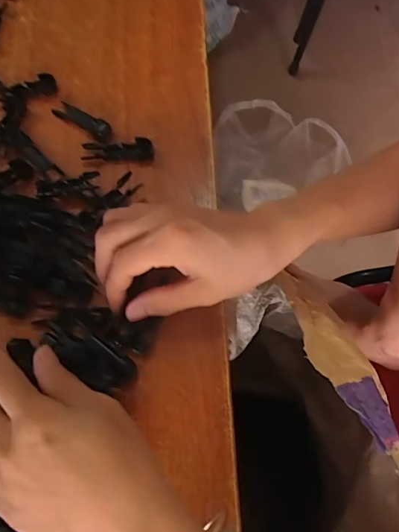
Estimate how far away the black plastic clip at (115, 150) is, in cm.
33.2
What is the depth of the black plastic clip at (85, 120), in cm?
34.4
